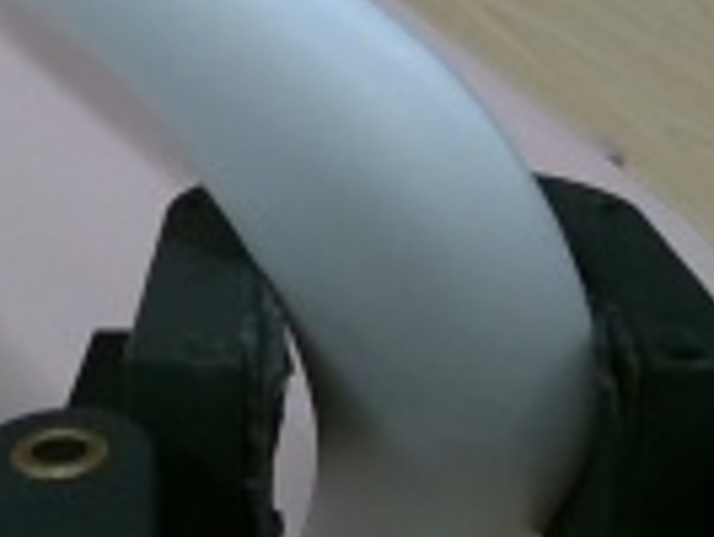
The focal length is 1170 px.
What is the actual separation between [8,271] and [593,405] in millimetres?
97

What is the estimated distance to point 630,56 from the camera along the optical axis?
1.252 feet

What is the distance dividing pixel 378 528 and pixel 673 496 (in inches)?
0.97

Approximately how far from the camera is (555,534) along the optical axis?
3.58 inches

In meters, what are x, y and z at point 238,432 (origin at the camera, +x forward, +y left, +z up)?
(0.076, 0.008, -0.010)

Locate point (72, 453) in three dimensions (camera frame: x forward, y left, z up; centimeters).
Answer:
(7.2, 1.8, -1.1)

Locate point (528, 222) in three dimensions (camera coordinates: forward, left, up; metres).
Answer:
(0.083, -0.012, 0.003)

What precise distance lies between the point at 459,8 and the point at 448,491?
31.9 cm

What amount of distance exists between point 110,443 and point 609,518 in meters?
0.03

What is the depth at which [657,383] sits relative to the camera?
0.249ft

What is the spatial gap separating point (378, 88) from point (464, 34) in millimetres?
310

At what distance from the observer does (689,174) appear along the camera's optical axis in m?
0.36

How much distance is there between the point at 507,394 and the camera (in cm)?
8.3

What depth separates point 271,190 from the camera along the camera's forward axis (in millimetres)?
81

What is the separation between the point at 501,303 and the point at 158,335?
23mm

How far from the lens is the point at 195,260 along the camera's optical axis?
88mm

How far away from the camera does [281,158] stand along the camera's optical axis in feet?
0.26

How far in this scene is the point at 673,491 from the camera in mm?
79
